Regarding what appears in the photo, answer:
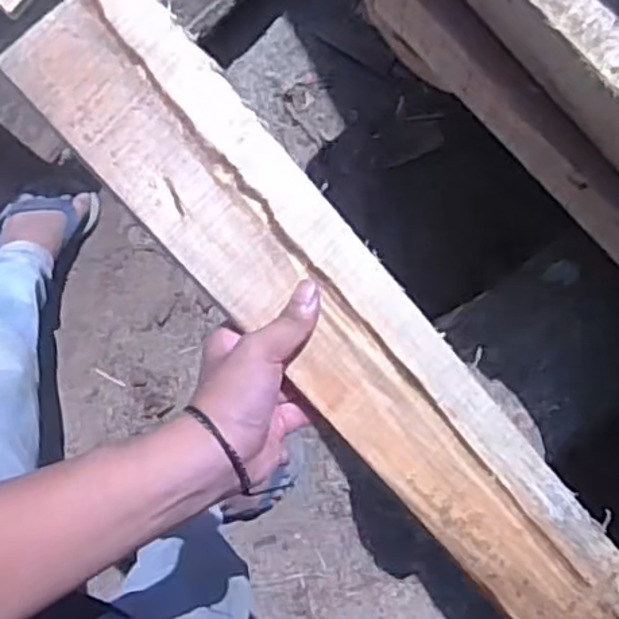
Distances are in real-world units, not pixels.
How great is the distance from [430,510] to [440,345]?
109 mm

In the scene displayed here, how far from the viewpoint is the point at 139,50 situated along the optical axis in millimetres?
450

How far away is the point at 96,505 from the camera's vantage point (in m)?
0.398

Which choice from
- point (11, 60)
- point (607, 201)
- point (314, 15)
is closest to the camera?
point (11, 60)

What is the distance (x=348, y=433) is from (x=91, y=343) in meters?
0.897

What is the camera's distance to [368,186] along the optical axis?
4.287ft

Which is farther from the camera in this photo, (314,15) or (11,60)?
(314,15)

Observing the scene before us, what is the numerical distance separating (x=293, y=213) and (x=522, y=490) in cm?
24.3

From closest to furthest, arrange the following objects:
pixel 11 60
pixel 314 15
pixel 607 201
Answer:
pixel 11 60
pixel 607 201
pixel 314 15

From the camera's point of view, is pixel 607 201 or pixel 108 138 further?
pixel 607 201

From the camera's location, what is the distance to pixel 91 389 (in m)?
1.310

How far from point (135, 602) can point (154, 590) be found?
0.032 meters

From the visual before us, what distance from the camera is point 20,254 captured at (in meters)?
1.117

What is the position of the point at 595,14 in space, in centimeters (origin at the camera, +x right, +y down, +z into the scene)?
(20.8, -21.3, 60.1)

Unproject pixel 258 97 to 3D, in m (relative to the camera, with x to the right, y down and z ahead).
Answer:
(-0.083, -0.332, 1.288)

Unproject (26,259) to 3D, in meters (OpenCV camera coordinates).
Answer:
(-0.398, -0.067, 1.116)

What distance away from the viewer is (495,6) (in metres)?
0.657

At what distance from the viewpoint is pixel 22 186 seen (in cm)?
124.9

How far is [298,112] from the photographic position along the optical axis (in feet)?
4.250

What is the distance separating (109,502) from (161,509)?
0.100ft

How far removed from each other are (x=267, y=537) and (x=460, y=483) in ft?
3.092

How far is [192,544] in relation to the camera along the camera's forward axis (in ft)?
2.990
